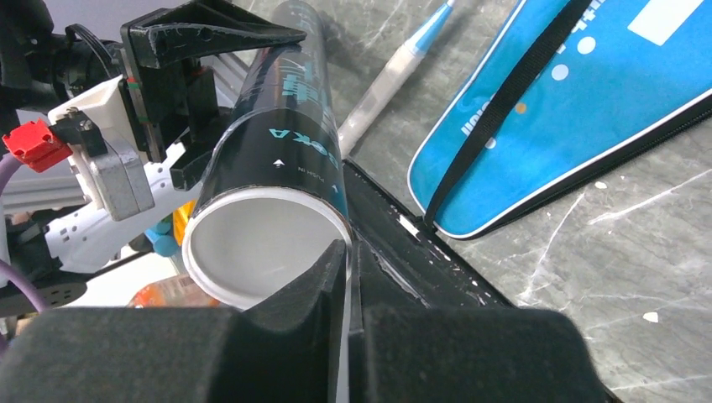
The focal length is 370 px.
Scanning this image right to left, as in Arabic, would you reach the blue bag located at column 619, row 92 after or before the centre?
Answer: before
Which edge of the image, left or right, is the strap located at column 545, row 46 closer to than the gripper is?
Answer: right
